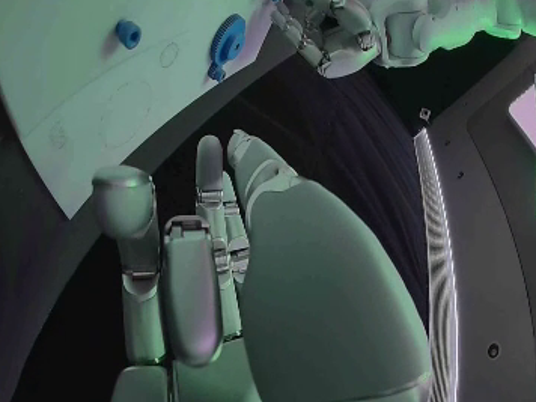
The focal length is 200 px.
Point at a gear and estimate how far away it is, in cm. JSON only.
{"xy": [229, 38], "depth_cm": 21.4}
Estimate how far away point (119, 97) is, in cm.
13.2
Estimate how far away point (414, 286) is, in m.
1.33
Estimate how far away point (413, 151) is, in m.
2.44
